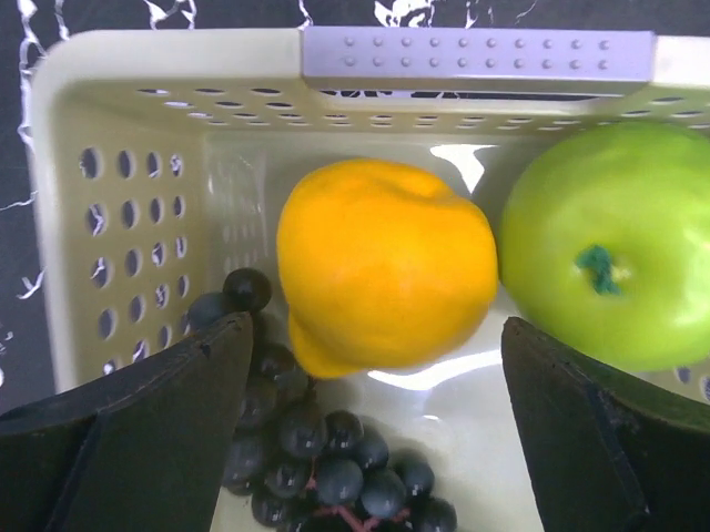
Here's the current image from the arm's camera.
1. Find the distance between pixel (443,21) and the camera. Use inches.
7.1 inches
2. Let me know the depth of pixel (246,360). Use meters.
0.145 meters
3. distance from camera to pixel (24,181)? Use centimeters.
20.5 centimeters
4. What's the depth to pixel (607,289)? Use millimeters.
120 millimeters
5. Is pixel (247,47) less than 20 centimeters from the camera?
Yes
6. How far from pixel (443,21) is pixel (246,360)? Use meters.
0.143 meters
